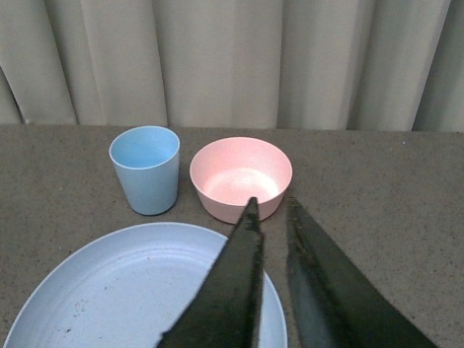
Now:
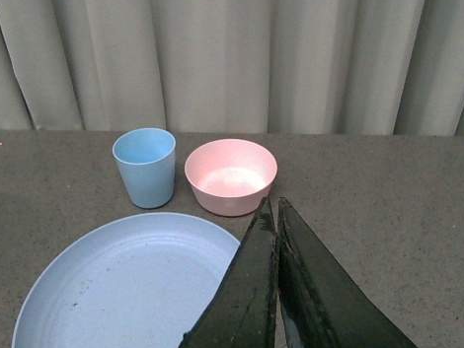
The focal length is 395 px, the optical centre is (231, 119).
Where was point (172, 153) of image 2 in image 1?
[176, 155]
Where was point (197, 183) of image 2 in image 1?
[203, 188]
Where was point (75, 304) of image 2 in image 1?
[69, 330]
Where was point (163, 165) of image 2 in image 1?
[166, 168]
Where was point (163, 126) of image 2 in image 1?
[164, 122]
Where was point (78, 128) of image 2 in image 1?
[71, 122]
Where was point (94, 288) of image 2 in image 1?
[90, 310]
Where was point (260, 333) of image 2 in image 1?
on the gripper
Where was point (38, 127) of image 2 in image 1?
[28, 121]
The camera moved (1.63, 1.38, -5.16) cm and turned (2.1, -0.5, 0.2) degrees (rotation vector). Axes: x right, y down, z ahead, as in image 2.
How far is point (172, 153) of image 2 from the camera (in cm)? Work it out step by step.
In image 1: (176, 155)
Lens distortion: small
Without the rotation = (176, 155) rotated by (-2.1, 0.5, -0.2) degrees = (179, 170)
Shift in y = 170 - 153 = 17 px
Pixels from centre = 170 - 119 = 51 px
Depth = (focal length · move down - pixels from centre · move ahead) / shift = (395 · 1.38 - 51 · (-5.16)) / 17 = (545.1 - (-263.16)) / 17 = 808.26 / 17 = 47.5 cm
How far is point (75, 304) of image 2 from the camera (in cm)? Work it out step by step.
In image 1: (69, 330)
Lens distortion: small
Without the rotation = (69, 330) rotated by (-2.1, 0.5, -0.2) degrees = (70, 349)
Shift in y = 349 - 304 = 45 px
Pixels from centre = 349 - 119 = 230 px
Depth = (focal length · move down - pixels from centre · move ahead) / shift = (395 · 1.38 - 230 · (-5.16)) / 45 = (545.1 - (-1186.8)) / 45 = 1731.9 / 45 = 38.5 cm
